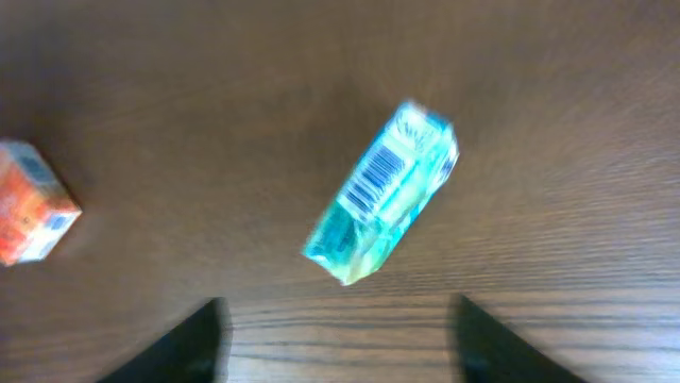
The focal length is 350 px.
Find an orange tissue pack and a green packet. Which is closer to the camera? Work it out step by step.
Orange tissue pack: pixel (38, 209), depth ≈ 23.1 cm
Green packet: pixel (405, 165), depth ≈ 13.2 cm
Depths: 13.2 < 23.1
Closer: green packet
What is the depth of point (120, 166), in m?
0.24
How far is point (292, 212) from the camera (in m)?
0.20
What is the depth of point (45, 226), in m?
0.23
